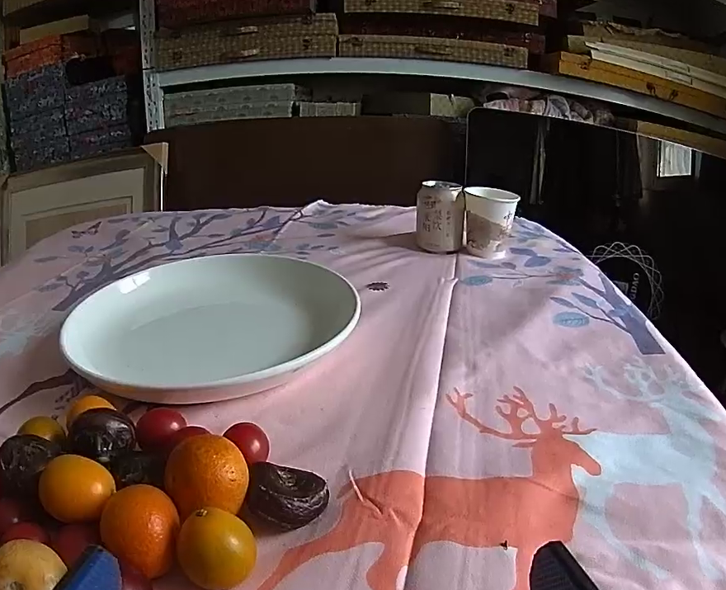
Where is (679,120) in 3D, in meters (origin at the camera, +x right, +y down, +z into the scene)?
(0.991, -0.608, 1.327)

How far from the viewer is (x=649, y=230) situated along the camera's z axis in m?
1.321

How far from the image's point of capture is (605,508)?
0.247 metres

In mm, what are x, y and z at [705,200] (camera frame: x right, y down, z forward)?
(1024, -342, 1270)

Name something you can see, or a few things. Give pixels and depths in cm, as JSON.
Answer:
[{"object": "paper cup", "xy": [490, 219], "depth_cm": 64.0}, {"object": "empty white plate", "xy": [325, 347], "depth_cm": 35.2}, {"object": "can", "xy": [438, 215], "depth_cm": 66.2}]

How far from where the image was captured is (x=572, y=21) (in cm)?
137.2

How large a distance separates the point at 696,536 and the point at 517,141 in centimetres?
123.0

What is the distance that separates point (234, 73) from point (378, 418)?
1.327 m

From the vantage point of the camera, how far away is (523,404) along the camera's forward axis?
1.134 ft

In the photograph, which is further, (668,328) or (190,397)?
(668,328)

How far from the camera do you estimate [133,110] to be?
4.804 feet

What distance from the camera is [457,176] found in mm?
1395

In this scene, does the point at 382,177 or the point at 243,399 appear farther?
the point at 382,177

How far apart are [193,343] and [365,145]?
1.101 metres

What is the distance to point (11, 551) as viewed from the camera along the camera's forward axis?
0.161 metres

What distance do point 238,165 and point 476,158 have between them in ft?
2.191

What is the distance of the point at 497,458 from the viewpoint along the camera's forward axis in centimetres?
29.1

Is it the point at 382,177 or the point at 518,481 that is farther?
the point at 382,177
